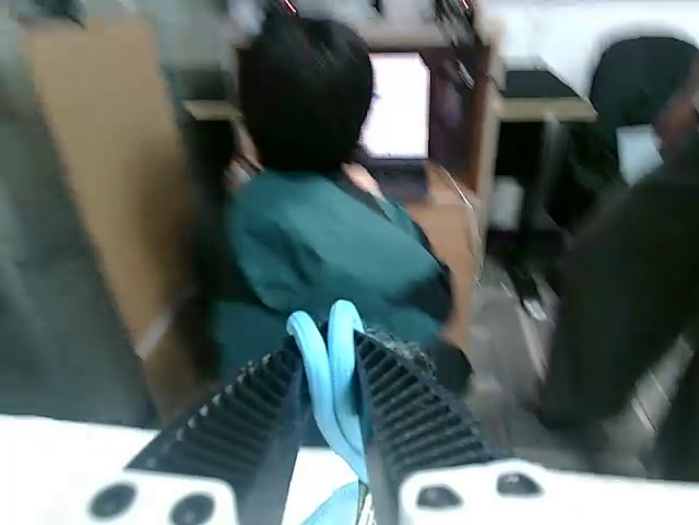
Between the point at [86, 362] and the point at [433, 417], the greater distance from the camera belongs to the point at [86, 362].
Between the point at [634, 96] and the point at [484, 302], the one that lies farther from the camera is the point at [484, 302].
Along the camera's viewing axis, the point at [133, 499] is seventy-two millimetres out.
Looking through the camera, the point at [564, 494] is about seventy-five millimetres away.
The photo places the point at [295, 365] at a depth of one hundred eighteen millimetres.
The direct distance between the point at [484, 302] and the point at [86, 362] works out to one thousand four hundred seven millimetres.
